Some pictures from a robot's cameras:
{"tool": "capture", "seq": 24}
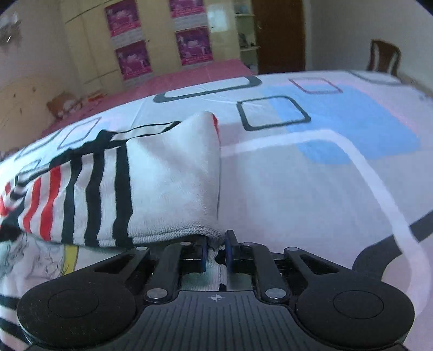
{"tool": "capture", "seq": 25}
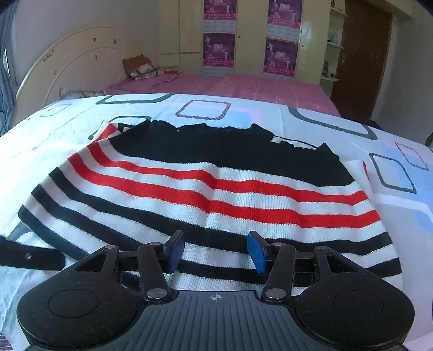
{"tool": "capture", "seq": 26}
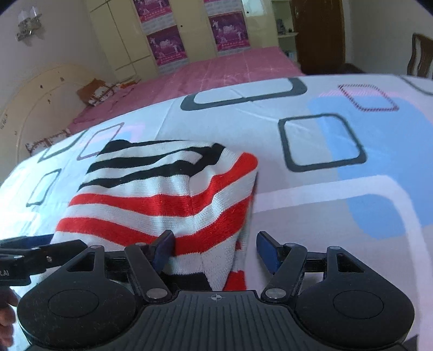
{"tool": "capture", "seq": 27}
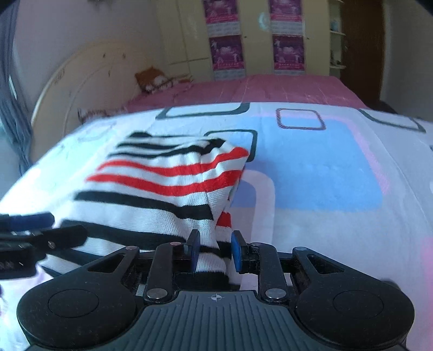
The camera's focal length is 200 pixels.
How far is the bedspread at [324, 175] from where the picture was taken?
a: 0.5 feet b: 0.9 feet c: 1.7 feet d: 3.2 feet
b
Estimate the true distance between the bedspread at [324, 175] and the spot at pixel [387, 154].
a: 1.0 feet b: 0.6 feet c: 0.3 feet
b
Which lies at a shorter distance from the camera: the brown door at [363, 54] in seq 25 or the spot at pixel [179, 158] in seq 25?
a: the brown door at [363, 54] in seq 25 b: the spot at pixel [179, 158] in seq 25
b
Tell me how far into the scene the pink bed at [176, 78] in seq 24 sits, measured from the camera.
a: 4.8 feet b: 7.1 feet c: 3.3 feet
a
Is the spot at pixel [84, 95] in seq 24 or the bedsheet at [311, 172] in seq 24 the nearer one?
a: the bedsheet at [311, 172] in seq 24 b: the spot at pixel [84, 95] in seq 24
a
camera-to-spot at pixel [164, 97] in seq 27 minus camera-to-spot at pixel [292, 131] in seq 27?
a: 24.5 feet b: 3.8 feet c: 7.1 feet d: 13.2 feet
b
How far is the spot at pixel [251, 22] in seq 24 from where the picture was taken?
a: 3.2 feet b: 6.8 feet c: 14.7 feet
b
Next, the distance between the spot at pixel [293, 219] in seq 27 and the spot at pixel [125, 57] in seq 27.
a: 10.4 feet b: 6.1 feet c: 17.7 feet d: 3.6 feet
b
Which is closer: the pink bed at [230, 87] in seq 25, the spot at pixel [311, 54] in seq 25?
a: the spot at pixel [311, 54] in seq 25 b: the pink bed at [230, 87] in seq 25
b
